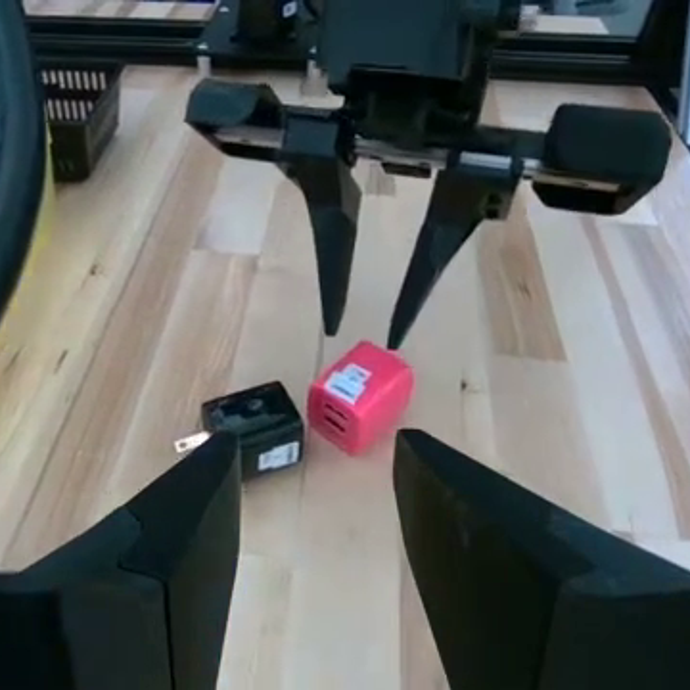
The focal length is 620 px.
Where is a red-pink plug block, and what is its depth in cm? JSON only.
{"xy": [357, 399], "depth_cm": 27.6}
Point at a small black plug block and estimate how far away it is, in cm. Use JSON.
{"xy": [257, 426], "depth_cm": 26.7}
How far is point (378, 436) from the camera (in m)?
0.297
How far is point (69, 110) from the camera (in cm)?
51.6
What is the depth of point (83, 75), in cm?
50.6
